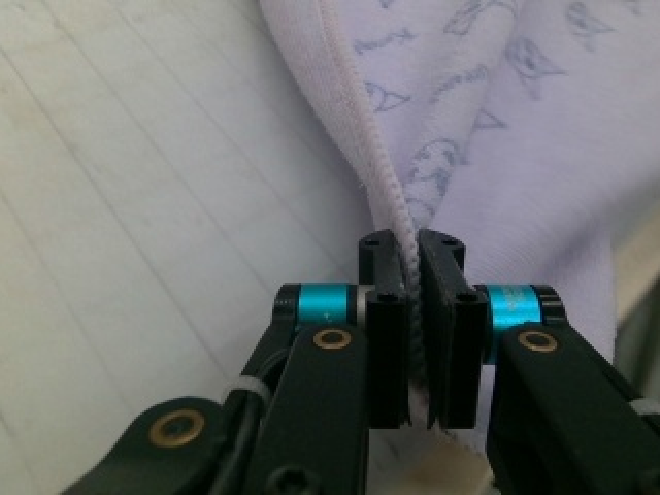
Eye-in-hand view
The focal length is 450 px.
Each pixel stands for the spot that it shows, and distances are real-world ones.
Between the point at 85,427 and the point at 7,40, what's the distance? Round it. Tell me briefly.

Somewhere around 13 cm.

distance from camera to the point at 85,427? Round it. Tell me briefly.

About 10 cm from the camera.

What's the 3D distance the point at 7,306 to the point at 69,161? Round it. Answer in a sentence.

It's about 4 cm.

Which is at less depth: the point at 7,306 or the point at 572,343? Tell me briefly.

Closer: the point at 572,343

